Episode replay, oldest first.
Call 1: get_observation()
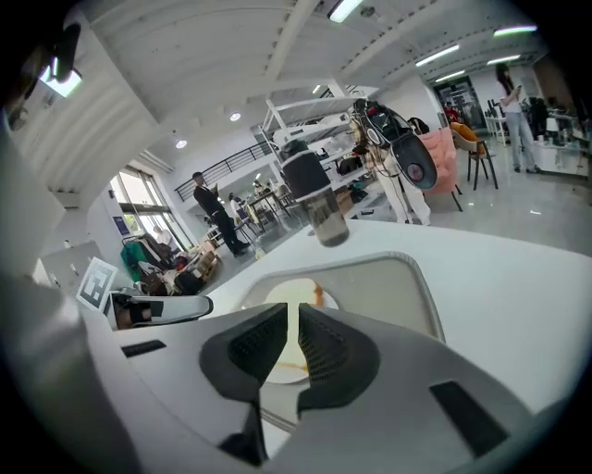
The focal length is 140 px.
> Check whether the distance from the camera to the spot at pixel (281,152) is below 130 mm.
Nope
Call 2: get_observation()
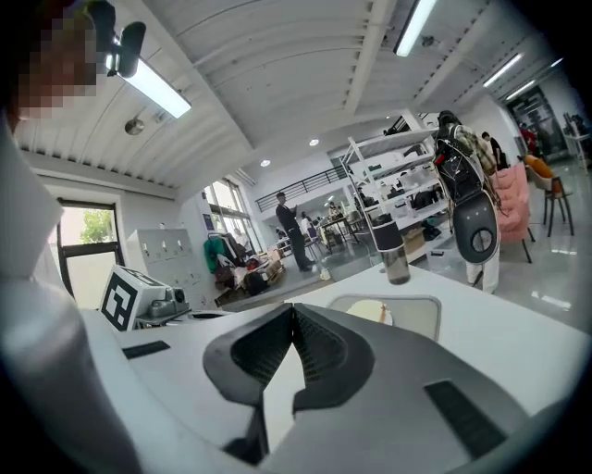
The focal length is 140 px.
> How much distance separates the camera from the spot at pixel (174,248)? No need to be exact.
That's 1704 mm.
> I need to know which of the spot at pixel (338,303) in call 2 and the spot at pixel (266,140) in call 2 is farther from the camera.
the spot at pixel (266,140) in call 2
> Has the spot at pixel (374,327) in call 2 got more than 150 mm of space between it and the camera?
Nope
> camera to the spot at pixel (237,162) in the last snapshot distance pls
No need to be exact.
Its depth is about 2270 mm.
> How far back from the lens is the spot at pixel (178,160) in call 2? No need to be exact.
Around 1782 mm.
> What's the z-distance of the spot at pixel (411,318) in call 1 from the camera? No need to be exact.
About 117 mm.
